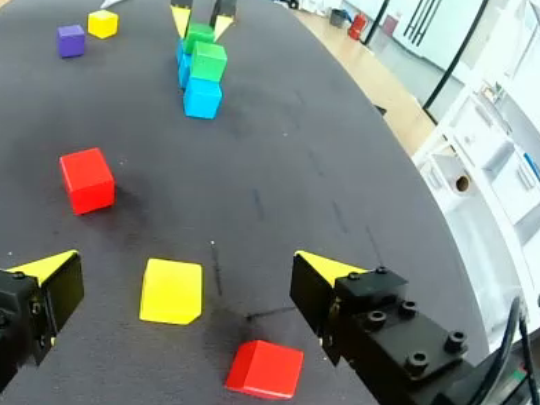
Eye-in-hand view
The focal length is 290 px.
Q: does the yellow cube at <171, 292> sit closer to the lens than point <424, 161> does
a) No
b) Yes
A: b
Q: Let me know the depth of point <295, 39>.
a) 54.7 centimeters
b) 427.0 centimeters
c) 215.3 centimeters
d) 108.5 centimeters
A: a
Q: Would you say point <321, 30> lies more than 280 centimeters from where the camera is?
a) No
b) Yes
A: b
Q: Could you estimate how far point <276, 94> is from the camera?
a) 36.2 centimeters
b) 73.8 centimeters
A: a
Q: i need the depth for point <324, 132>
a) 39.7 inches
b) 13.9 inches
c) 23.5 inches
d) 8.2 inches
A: b
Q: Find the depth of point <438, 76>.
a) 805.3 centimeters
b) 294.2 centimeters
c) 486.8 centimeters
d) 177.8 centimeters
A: b
